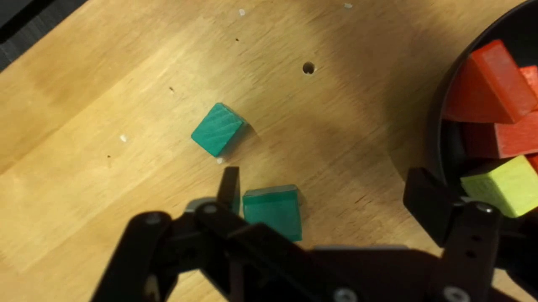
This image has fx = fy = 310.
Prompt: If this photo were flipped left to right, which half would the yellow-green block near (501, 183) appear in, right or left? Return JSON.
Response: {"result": "left"}

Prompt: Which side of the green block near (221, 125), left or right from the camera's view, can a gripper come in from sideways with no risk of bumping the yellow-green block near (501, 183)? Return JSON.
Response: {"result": "left"}

